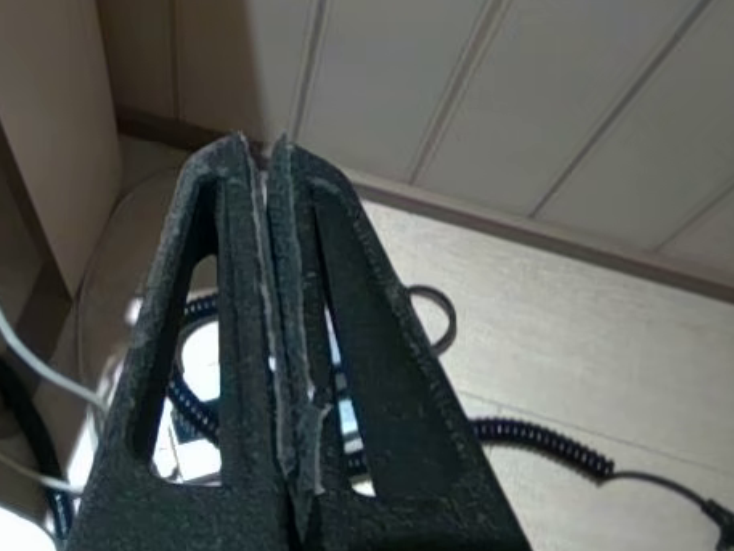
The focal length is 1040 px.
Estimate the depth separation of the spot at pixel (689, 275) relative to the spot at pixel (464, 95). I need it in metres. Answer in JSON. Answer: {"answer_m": 0.23}
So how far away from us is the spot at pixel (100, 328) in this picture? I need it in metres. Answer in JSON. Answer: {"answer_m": 1.21}
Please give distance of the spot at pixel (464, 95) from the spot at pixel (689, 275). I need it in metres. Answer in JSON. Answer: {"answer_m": 0.38}
